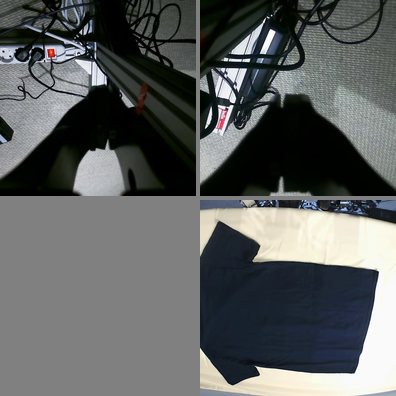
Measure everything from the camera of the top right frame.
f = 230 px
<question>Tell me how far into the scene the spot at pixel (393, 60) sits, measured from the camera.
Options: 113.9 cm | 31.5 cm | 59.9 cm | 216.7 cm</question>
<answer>59.9 cm</answer>
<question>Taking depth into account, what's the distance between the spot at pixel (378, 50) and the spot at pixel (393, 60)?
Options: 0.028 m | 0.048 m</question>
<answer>0.048 m</answer>
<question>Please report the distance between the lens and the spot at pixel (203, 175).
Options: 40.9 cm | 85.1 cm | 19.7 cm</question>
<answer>85.1 cm</answer>
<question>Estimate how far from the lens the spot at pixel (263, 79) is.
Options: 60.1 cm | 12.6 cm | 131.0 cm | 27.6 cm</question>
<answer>60.1 cm</answer>
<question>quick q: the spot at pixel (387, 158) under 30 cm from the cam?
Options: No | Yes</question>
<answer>No</answer>
